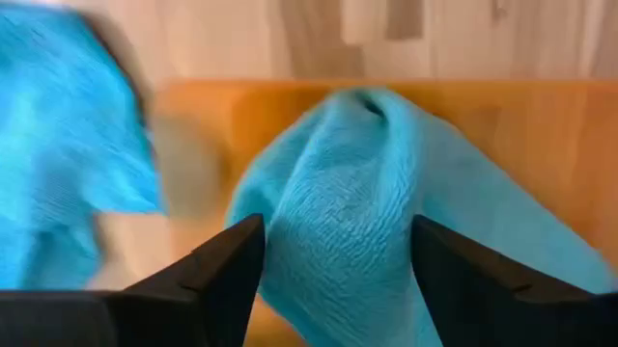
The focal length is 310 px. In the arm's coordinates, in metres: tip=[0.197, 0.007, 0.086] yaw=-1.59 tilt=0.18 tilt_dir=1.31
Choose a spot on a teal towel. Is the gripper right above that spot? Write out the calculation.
Teal towel: at (348, 222)
Where the gripper would land: (340, 230)
Gap right in the image ≈ 0.003 m
Gap up in the image ≈ 0.004 m
Image right, in the arm's axes = (cos(yaw), sin(yaw)) = (cos(-1.59), sin(-1.59)) = (-0.019, -1.000)
Image up, in the arm's axes = (-sin(yaw), cos(yaw)) = (1.000, -0.019)
Move = gap right × image right + gap up × image up = 0.003 × (-0.019, -1.000) + 0.004 × (1.000, -0.019) = (0.004, -0.003) m
Goal = tip + move = (0.197, 0.007) + (0.004, -0.003) = (0.201, 0.004) m
Distance to move = √(0.004² + (-0.003)²) = 0.005 m
Lined up (within 0.02 m)? 0.005 < 0.02, so yes
